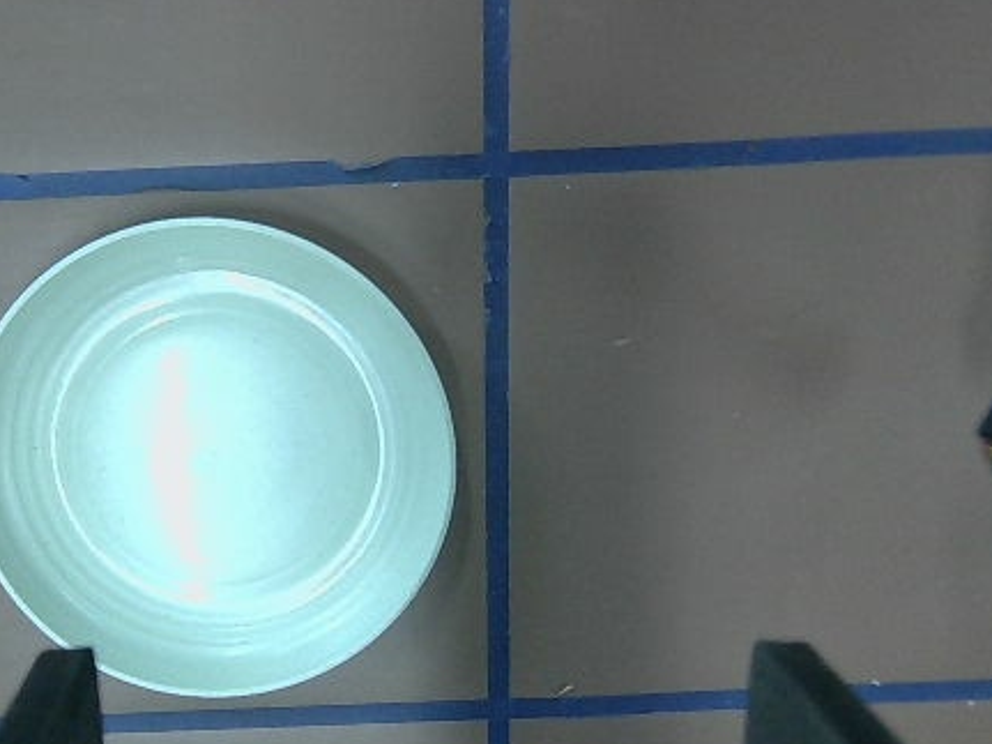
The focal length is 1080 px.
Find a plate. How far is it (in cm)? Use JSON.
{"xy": [205, 443], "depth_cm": 44.6}
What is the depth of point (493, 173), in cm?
42.7
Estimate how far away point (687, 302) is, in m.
0.438
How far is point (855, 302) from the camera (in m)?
0.437
